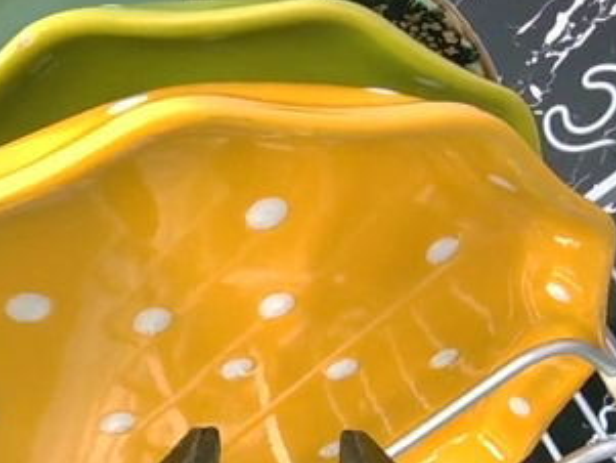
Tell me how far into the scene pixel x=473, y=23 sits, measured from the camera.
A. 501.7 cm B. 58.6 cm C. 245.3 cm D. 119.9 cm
B.
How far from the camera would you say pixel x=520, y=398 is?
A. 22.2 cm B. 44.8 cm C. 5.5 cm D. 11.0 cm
A.
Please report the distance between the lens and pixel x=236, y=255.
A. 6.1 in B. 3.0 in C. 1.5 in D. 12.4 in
A.
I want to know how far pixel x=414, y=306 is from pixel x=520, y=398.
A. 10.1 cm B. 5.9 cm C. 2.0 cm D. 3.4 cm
B.
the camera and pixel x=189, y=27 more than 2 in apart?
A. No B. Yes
B.
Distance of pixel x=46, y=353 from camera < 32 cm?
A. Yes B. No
A.
